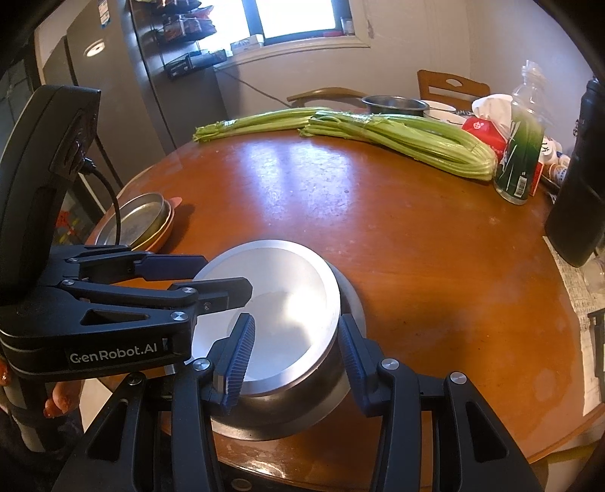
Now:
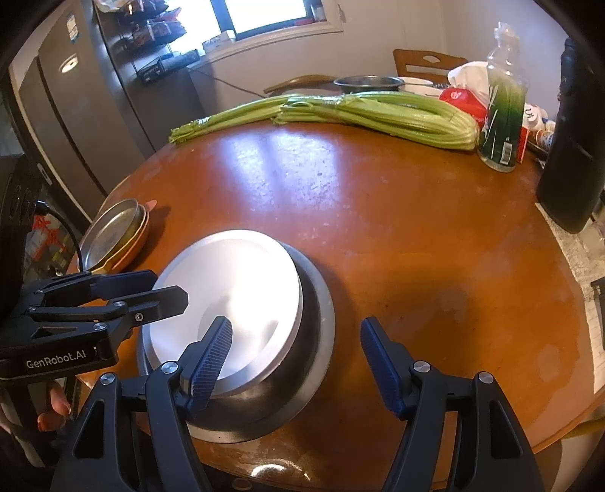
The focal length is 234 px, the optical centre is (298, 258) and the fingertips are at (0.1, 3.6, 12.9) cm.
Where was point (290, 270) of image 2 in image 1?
[331, 283]
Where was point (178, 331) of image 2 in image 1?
[211, 327]
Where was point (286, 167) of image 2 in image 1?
[314, 181]
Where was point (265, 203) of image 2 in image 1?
[293, 213]
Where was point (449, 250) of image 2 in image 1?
[464, 275]
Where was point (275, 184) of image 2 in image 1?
[303, 196]
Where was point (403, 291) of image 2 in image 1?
[420, 310]
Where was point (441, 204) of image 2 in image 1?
[458, 231]
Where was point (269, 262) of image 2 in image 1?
[309, 273]
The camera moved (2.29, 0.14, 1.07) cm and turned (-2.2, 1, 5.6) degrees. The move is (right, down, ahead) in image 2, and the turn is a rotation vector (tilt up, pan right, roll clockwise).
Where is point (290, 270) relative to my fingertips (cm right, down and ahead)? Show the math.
Same point in image 1: (331, 283)
Lens distortion: small
Without the rotation = (331, 283) rotated by (2.2, -1, -5.6) degrees = (329, 271)
Parallax in x = 329 - 290 = 39 px
Pixels from centre = 329 - 298 = 31 px
Depth = (focal length * move right - pixels from centre * move ahead) / parallax = (234 * 2.29 - 31 * 1.07) / 39 = (535.86 - 33.17) / 39 = 502.69 / 39 = 12.9 cm
Right of the camera = (x - centre x) * depth / focal length = (290 - 298) * 12.9 / 234 = -0.4 cm
Down from the camera = (y - centre y) * depth / focal length = (270 - 258) * 12.9 / 234 = 0.7 cm
Offset = (right, down, depth) - fingertips = (-0.4, 0.7, 12.9) - (0.1, 3.6, 12.9) = (-0.5, -2.9, 0.0) cm
Between the fingers? no
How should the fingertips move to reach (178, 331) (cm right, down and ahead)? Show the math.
Same point in image 1: (211, 327)
Lens distortion: too large to triangulate
Depth: about 13.5 cm
Right of the camera: about -7.9 cm
Down from the camera: about 4.8 cm
Offset = (right, down, depth) - fingertips = (-7.9, 4.8, 13.5) - (0.1, 3.6, 12.9) = (-8.0, 1.2, 0.6) cm
Between the fingers? no
